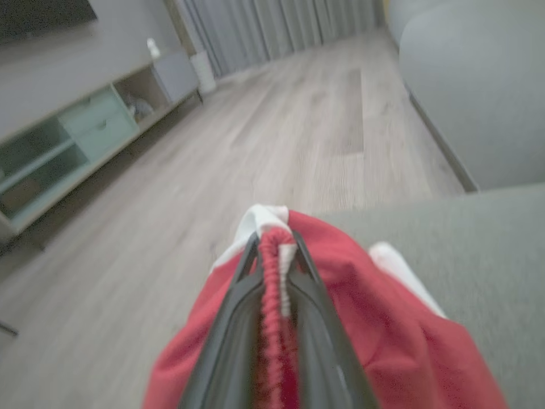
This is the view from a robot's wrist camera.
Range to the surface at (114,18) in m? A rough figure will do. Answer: 2.3 metres
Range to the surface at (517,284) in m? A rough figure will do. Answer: 0.2 metres
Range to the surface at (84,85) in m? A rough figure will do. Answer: 2.0 metres
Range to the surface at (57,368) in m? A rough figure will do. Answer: 0.7 metres
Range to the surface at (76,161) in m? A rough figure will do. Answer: 1.6 metres
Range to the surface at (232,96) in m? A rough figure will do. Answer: 2.5 metres
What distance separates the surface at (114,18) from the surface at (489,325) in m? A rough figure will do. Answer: 3.0 metres
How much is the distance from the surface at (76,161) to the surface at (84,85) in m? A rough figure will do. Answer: 0.7 metres
